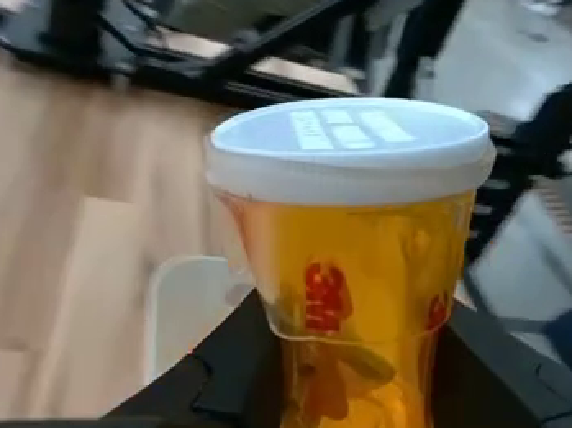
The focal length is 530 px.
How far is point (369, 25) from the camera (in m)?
2.011
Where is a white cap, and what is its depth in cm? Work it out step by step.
Pixel: (333, 150)
Opposite edges: (210, 151), (494, 151)
Size in pixels = 494 - 210 = 284 px
Real size ≈ 4.1 cm
Depth = focal length * real size / size in pixels = 530 * 4.1 / 284 = 7.7 cm
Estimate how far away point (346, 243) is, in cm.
7.2
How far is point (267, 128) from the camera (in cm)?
8.1
